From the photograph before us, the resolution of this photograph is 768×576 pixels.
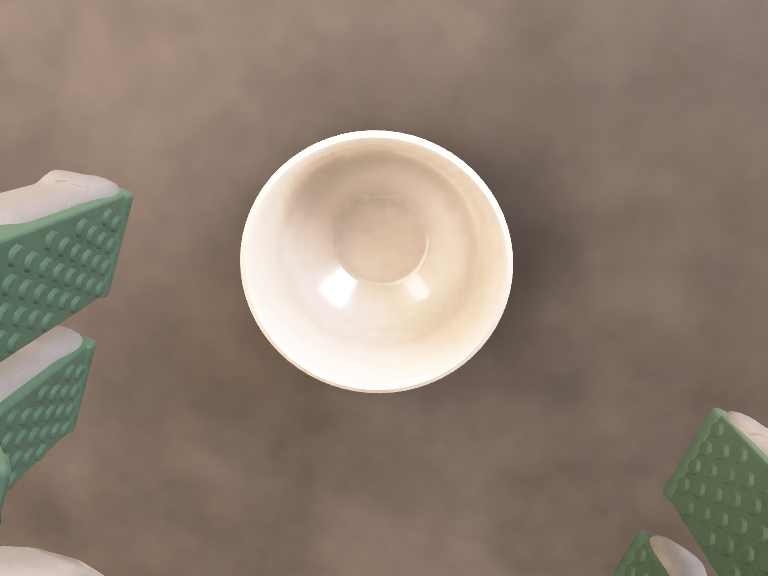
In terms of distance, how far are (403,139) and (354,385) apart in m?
0.08

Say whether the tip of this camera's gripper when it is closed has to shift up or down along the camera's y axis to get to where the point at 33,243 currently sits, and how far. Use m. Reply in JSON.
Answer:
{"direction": "up", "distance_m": 0.031}

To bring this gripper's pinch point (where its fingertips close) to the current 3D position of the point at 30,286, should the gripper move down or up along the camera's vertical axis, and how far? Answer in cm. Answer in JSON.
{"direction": "up", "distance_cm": 2.5}

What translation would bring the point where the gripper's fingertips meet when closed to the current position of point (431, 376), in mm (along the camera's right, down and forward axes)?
(14, 2, 74)

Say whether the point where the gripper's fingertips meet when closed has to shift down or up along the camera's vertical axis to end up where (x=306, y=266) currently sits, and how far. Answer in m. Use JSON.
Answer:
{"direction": "up", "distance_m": 0.032}

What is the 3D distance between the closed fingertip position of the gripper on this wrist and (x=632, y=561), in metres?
0.06

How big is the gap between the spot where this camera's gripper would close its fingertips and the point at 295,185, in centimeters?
9.6

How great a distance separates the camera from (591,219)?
0.23 metres

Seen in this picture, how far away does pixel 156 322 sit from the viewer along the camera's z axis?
0.25 m

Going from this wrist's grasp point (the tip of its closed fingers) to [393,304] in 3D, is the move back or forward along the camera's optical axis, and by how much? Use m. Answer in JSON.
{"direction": "forward", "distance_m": 0.103}

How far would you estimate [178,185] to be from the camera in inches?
9.10

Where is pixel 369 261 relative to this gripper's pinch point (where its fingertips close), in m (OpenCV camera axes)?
(-0.005, -0.034, 0.103)

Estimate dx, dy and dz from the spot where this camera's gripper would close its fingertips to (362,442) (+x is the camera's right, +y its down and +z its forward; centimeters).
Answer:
(-0.9, 3.7, 13.4)

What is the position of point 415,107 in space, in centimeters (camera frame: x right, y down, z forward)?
(1.1, -6.1, 22.0)

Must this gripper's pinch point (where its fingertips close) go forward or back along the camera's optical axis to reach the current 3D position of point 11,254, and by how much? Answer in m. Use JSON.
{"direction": "back", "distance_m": 0.045}

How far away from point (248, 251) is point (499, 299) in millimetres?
75

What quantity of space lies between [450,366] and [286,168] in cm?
7.6

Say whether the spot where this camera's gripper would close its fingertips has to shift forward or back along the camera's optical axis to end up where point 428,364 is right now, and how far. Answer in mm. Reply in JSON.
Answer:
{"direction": "forward", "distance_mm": 78}

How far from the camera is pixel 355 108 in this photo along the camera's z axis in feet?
0.72

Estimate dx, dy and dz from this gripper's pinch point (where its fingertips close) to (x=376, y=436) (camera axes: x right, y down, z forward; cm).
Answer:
(-0.3, 3.4, 13.2)
